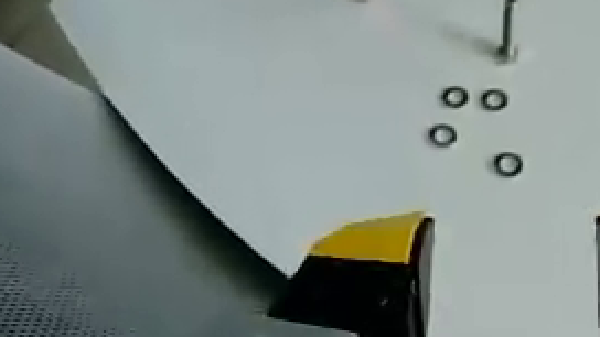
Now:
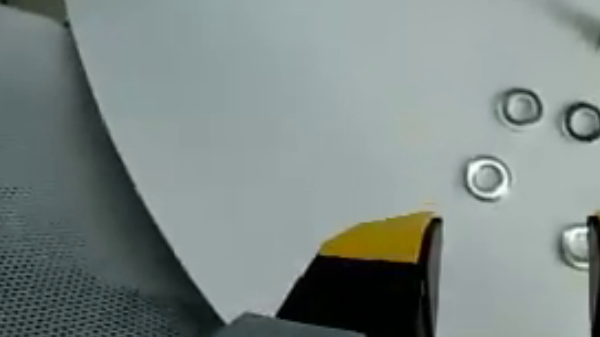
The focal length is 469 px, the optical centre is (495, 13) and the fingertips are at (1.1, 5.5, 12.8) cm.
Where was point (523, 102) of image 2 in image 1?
[458, 94]
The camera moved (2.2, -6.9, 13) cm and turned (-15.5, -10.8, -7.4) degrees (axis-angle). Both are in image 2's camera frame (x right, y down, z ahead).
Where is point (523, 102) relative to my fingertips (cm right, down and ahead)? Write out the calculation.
Match in image 1: (458, 94)
Lens distortion: small
With the camera's turn undone = (458, 94) rotated by (15.5, 10.8, 7.4) degrees = (545, -33)
Shift in y = -33 − 102 = -135 px
Pixels from centre = -33 − 13 = -46 px
Depth = (focal length × move down − pixels from centre × move ahead) ÷ shift = (469 × (-6.9) − (-46) × 13) ÷ (-135) = (-3236.1 − (-598)) ÷ (-135) = -2638.1 ÷ (-135) = 19.5 cm
Right of the camera = (x − centre x) × depth ÷ focal length = (523 − 495) × 19.5 ÷ 469 = 1.2 cm
Down from the camera = (y − centre y) × depth ÷ focal length = (102 − 13) × 19.5 ÷ 469 = 3.7 cm
From the fingertips = (right, down, depth) − fingertips = (1.2, 3.7, 19.5) − (1.1, 5.5, 12.8) = (0.1, -1.8, 6.7) cm
Between the fingers? no
